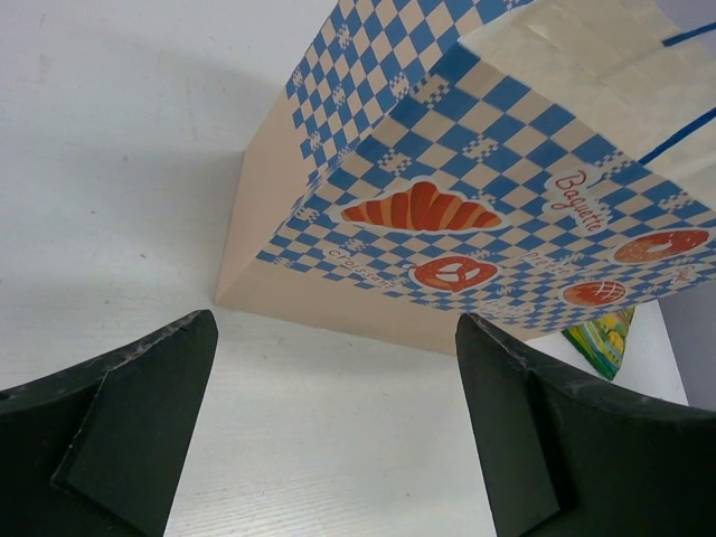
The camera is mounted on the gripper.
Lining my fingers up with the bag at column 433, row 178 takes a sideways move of 4.0 centimeters right.
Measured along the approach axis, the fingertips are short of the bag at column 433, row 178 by 6.6 centimeters.
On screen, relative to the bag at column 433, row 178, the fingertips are lower.
